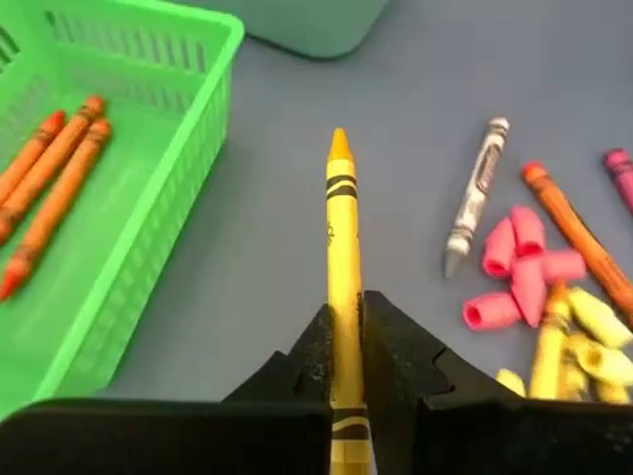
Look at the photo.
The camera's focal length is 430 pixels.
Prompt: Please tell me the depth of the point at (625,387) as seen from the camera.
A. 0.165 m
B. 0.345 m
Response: A

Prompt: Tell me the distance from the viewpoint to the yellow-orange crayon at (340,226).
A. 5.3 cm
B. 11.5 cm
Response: B

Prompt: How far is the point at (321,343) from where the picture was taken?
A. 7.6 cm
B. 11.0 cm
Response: A

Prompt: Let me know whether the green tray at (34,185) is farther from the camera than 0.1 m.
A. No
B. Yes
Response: B

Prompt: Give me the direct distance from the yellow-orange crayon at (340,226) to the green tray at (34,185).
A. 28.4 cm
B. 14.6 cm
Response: B

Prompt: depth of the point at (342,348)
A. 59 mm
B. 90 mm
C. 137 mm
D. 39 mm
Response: B

